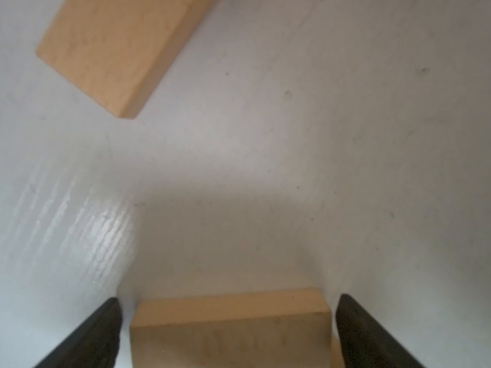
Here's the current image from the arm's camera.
how far from the beige block at (229, 339) are the gripper tips right now
=> About 11 millimetres
